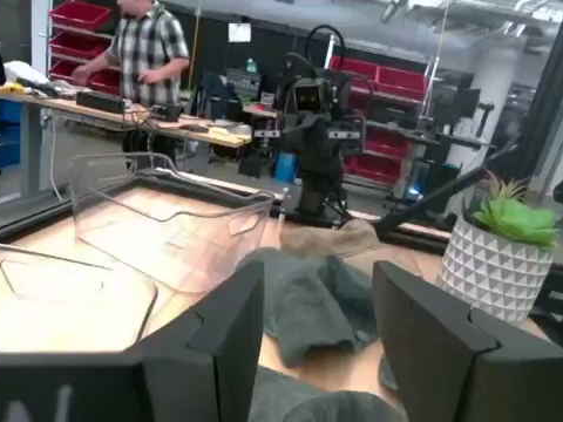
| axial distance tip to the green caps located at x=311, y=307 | 24.1 centimeters |
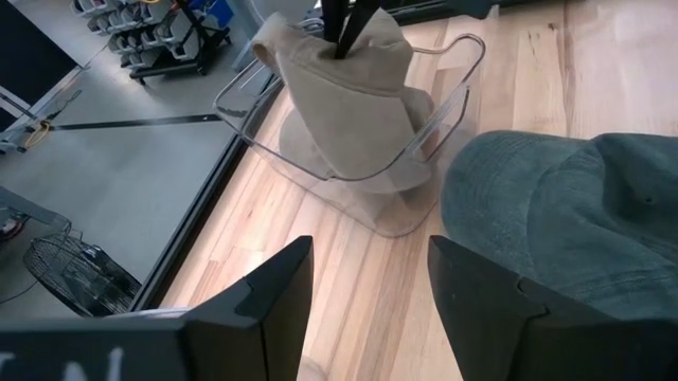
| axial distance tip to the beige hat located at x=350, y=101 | 16.3 centimeters |
